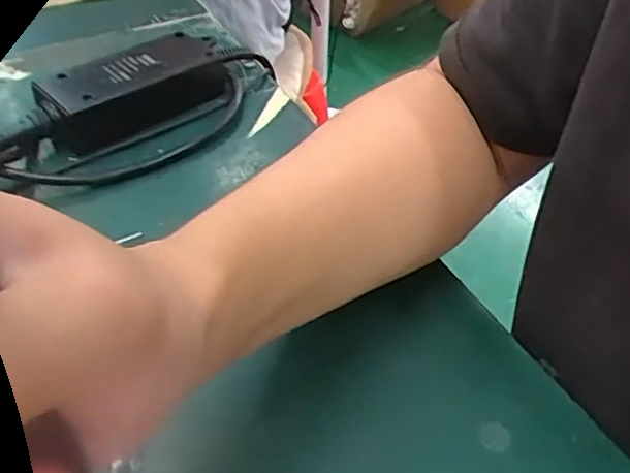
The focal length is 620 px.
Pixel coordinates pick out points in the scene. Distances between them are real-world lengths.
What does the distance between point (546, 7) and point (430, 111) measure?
0.224 feet

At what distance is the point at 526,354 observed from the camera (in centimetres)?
29.2

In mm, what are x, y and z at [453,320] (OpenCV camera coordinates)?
(67, 41, 302)

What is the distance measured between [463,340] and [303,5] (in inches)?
31.89

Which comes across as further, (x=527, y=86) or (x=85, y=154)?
(x=85, y=154)

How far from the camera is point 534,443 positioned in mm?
257

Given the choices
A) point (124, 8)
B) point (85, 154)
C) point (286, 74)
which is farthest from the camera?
point (286, 74)

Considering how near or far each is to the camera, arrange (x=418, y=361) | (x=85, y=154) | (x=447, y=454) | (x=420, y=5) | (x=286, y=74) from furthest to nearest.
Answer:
(x=420, y=5) → (x=286, y=74) → (x=85, y=154) → (x=418, y=361) → (x=447, y=454)

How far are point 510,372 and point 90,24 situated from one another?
499 millimetres

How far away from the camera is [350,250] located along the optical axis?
0.828 feet

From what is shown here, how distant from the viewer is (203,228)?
0.681 ft

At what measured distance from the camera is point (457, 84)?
1.061 ft

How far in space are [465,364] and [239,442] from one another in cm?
10.9

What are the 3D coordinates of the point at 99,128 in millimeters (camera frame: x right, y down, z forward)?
(-135, -67, 389)

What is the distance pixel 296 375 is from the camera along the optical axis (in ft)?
0.917

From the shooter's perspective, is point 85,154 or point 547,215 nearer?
point 547,215

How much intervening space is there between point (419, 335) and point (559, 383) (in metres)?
0.066

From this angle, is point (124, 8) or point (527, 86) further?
point (124, 8)

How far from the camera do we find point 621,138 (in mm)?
249

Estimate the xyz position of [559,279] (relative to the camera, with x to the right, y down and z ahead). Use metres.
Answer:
(0.112, 0.020, 0.285)

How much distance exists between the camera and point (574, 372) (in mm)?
281

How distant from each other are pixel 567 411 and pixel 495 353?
39 mm

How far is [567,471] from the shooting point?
24.9cm
